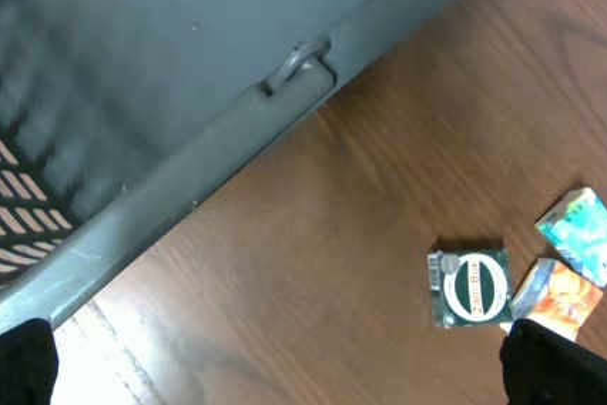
> Because of the mint-green packet at x=577, y=226, which side of the frame is the safe lane, right or left?
A: left B: right
A
> For the green packet at x=469, y=274 to be kept by the crop, which half of the frame should be trimmed off, right or left?
A: left B: right
A
> If the green packet at x=469, y=274 drifted to the right in the image and the mint-green packet at x=577, y=226 didn't move, would the two get closer horizontally?
A: no B: yes
B
> On a centred gripper, which side is a bumper pad against the grey basket at x=67, y=67 least needed, left or right?
A: left B: right
B
